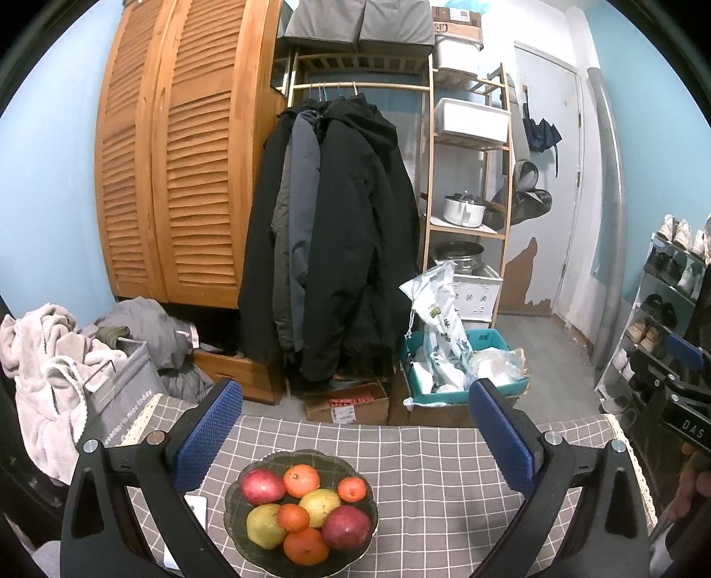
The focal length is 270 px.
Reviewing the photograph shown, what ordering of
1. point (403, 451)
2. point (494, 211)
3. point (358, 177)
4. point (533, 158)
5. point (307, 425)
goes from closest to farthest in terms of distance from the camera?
1. point (403, 451)
2. point (307, 425)
3. point (358, 177)
4. point (494, 211)
5. point (533, 158)

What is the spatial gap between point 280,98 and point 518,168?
0.852m

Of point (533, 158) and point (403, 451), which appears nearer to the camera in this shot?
point (403, 451)

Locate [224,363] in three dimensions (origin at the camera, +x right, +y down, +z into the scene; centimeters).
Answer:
(-48.1, 23.7, 91.8)

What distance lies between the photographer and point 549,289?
5.499 feet

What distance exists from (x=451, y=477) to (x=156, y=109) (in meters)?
1.241

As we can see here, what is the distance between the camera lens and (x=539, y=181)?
4.462 ft

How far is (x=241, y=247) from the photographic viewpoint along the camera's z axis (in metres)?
0.723

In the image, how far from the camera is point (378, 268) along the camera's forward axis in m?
0.702

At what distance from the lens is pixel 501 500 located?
1.133ft

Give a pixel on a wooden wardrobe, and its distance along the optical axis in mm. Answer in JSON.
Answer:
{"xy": [178, 151], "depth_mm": 604}

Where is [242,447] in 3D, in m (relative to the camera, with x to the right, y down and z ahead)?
(-0.220, 0.292, 0.454)

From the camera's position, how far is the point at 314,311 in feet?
2.136

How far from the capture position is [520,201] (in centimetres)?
80.0

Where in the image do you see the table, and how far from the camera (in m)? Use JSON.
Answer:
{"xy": [444, 480], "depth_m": 0.395}

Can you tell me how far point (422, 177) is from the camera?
1.023m

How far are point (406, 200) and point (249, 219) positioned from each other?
1.666 ft

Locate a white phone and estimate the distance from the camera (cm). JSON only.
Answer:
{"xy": [198, 507], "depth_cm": 31.1}

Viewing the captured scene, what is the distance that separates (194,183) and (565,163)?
2.100 m

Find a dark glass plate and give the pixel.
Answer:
[301, 511]
